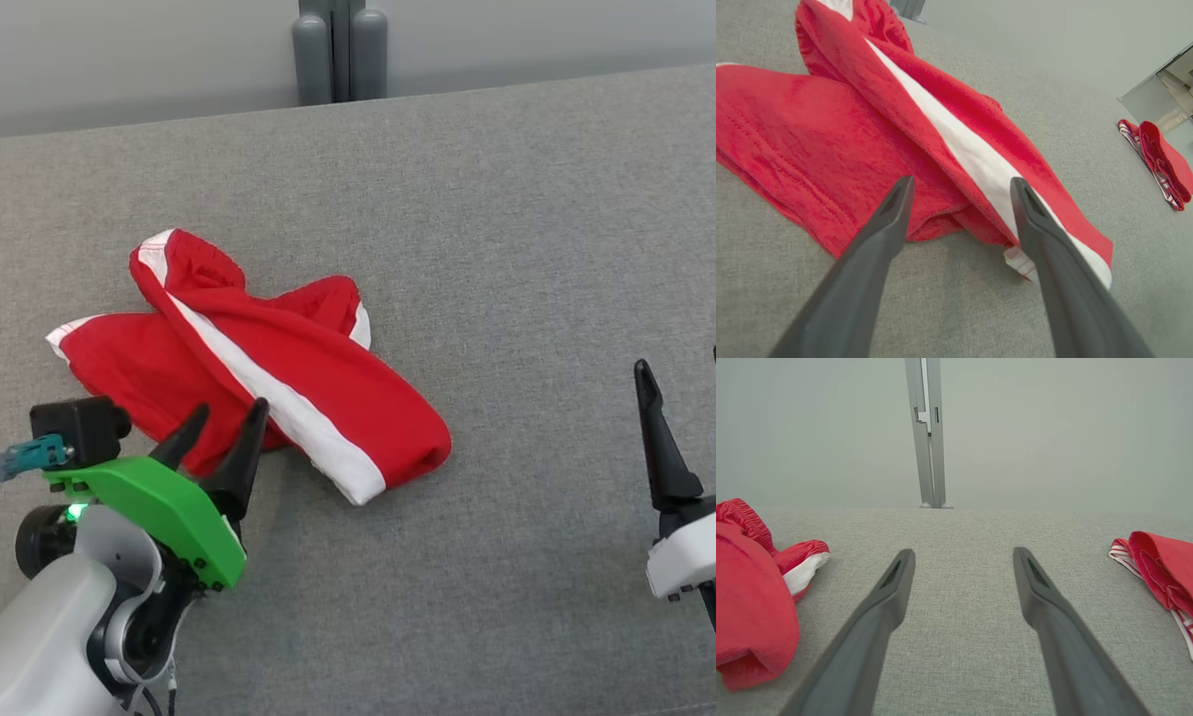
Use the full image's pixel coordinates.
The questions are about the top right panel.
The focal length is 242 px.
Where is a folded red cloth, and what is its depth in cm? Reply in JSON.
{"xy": [1162, 159], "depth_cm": 39.7}
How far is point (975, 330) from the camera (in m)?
0.145
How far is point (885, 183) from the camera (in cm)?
14.2
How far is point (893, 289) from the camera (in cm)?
13.3
